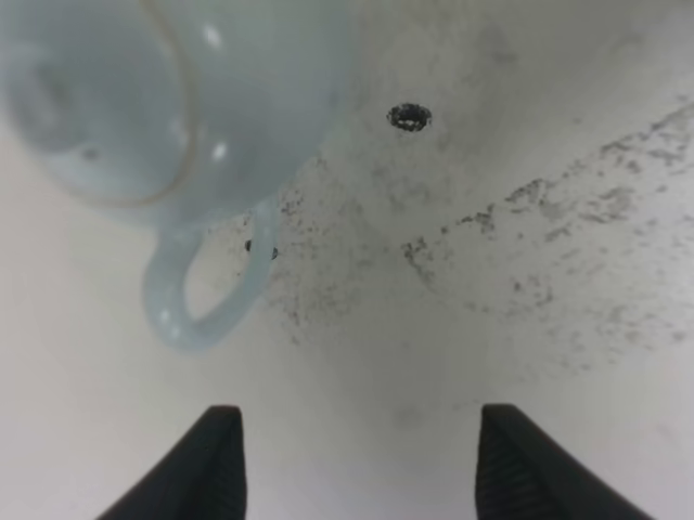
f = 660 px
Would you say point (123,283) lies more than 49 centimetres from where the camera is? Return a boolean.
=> false
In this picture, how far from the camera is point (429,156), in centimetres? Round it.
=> 18 centimetres
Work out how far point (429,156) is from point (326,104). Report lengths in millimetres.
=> 33 millimetres
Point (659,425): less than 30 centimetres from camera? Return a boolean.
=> true
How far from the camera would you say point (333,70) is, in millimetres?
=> 179 millimetres
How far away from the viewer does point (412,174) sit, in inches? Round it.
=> 7 inches
